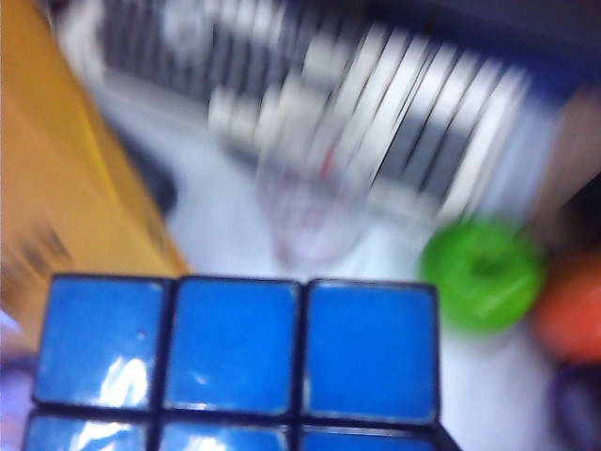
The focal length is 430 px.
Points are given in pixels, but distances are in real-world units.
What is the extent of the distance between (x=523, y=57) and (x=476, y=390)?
0.950 feet

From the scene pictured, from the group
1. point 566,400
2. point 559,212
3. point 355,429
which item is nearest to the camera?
point 355,429

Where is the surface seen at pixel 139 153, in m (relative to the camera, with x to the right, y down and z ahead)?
(-0.154, -0.065, 0.396)

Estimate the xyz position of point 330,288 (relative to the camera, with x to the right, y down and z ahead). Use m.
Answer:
(0.004, 0.011, 0.072)

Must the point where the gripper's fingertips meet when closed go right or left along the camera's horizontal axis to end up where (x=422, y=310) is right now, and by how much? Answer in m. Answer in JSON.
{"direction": "right", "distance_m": 0.028}

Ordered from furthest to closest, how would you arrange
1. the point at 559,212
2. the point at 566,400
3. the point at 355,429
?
the point at 559,212
the point at 566,400
the point at 355,429

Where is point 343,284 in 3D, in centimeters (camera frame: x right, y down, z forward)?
(0.6, 1.0, 7.2)

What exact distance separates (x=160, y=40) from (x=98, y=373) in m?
0.428

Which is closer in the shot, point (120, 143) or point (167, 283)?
point (167, 283)

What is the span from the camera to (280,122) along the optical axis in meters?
0.382

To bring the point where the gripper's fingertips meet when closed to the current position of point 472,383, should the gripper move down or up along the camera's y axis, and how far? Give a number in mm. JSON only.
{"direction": "down", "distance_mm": 82}

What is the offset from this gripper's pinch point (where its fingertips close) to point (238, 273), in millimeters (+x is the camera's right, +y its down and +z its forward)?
(-48, 5, 267)

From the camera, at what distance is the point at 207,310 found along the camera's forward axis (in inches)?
2.80

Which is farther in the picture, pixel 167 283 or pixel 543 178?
pixel 543 178

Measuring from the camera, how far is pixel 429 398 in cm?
6.6

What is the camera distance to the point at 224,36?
16.42 inches

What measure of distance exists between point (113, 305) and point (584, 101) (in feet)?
1.499

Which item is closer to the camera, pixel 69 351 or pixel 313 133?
pixel 69 351

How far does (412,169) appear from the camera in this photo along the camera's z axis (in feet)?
1.166

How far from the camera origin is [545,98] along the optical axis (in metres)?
0.423

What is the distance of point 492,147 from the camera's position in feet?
1.150

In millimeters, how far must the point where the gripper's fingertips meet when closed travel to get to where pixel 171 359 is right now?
34

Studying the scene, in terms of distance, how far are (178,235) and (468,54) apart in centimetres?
30.0

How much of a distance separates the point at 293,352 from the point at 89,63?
0.458m

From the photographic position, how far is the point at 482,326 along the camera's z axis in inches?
11.65

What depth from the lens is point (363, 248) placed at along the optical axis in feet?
1.214

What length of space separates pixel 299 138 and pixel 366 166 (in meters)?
0.059
